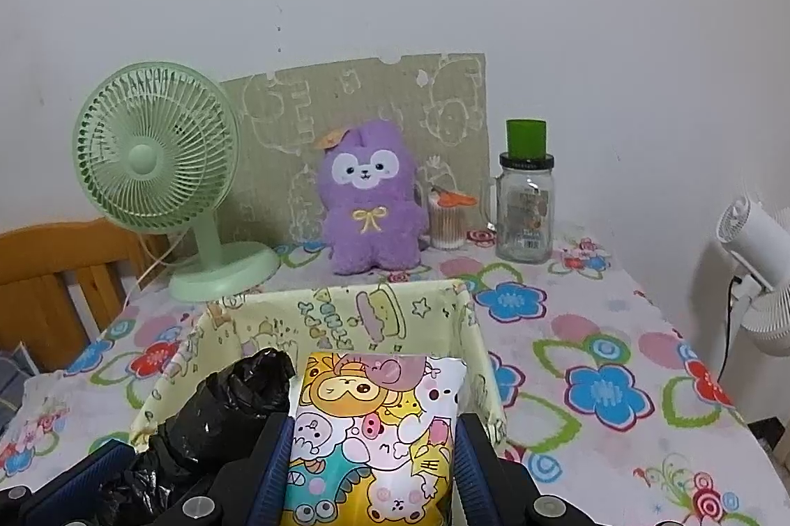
toward the green desk fan, the camera-relative depth direction for the cartoon-printed pack: farther
In this photo, the way the purple plush toy must go, left or right, to reach the green desk fan is left.
Camera depth of the purple plush toy relative to the cartoon-printed pack: farther.
Sliding the green desk fan over to the purple plush toy would move it in the image in this vertical direction: down.
Sliding the green desk fan over to the cartoon-printed pack would move it in the image in this vertical direction: down.
